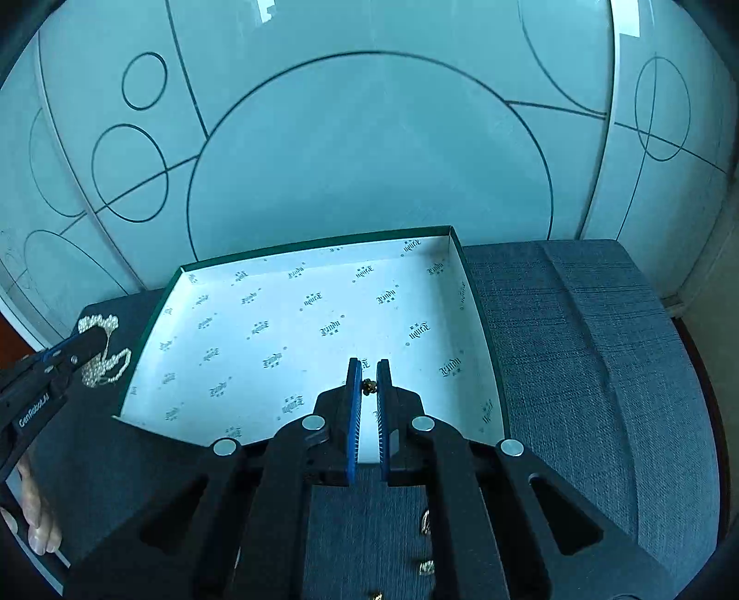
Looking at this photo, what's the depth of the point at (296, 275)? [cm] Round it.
It's roughly 30 cm from the lens.
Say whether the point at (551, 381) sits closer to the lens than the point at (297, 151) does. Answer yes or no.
yes
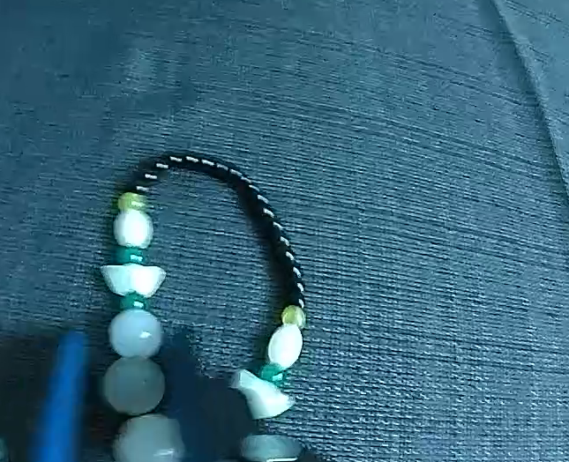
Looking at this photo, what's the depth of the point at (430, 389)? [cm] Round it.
It's roughly 14 cm from the lens.
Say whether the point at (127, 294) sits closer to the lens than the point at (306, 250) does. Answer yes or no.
yes
